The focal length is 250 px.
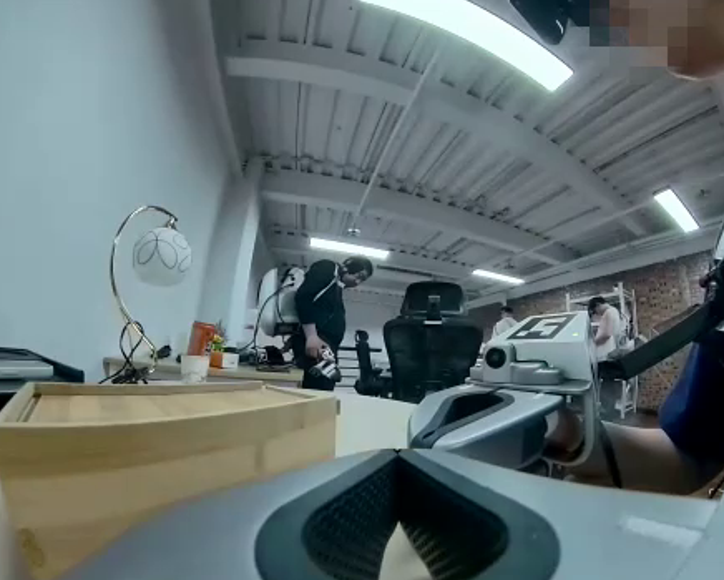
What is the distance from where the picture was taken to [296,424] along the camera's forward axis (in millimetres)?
247

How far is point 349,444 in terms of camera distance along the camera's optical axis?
0.352m

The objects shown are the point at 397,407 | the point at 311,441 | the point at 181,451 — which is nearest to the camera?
the point at 181,451

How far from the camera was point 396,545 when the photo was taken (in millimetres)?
133

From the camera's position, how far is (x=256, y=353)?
56.13 inches

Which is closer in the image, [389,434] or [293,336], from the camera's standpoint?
[389,434]

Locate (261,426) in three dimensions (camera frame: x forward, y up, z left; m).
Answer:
(0.208, -0.125, 0.098)

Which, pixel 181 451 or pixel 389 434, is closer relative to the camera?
pixel 181 451

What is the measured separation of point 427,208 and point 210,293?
2.501 meters

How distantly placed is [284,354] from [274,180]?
83.12 inches

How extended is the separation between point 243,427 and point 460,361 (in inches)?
41.46

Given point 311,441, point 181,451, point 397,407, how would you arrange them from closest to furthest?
point 181,451
point 311,441
point 397,407

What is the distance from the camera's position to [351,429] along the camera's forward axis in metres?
0.433

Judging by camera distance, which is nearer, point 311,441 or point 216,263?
point 311,441

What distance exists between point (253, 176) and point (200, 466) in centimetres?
272.9

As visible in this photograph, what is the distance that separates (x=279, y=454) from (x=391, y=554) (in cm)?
14.8

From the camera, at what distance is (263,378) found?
1.105 m

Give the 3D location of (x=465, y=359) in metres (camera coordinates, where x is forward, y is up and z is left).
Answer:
(1.055, -0.313, -0.476)

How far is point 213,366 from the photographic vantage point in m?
1.096

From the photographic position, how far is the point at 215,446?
0.166 meters

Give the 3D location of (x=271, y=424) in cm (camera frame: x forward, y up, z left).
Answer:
(21.7, -12.8, 9.1)

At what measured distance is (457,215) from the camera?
119.63 inches

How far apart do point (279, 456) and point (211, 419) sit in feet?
0.315
